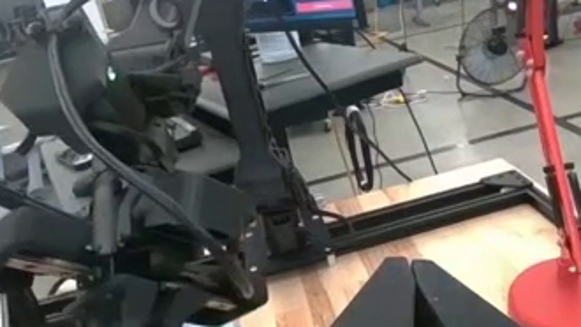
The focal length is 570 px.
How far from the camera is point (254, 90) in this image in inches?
28.10

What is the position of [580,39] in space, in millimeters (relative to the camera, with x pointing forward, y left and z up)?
(4829, -2572, 1105)

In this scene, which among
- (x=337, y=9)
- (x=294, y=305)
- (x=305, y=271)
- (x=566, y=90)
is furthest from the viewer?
(x=566, y=90)

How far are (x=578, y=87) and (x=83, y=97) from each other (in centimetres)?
404.6

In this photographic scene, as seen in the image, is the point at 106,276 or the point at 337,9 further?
the point at 337,9

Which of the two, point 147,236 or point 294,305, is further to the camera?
point 294,305

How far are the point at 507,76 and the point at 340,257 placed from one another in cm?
374.9

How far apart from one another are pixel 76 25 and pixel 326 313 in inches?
17.71

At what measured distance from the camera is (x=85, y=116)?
0.376 metres

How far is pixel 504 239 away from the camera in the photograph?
0.742 m

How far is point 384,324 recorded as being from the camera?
0.074 m

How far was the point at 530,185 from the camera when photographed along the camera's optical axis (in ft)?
2.730

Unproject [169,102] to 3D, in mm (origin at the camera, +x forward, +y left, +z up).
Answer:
(457, 91, 46)

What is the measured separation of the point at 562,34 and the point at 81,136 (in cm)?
533.1

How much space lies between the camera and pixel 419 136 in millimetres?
3491

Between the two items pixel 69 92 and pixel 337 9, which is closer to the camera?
pixel 69 92

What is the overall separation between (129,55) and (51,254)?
6.37 inches

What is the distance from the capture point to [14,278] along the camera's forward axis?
1.167 feet

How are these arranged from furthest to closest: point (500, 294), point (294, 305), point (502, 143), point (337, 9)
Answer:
point (502, 143) → point (337, 9) → point (294, 305) → point (500, 294)

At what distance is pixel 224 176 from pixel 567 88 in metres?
3.452

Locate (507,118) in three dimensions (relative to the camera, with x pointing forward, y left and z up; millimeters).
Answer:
(3517, -1390, 287)

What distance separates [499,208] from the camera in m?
0.818

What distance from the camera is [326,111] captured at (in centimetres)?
117.5
